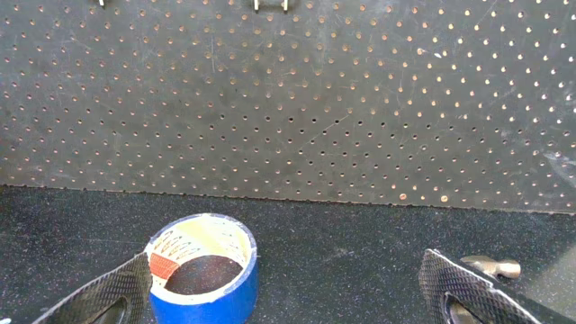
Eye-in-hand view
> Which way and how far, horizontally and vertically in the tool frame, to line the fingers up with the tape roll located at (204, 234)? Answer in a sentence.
You'd move 79 millimeters left and 113 millimeters down.
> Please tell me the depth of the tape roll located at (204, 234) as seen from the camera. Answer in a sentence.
That's 274 millimeters.
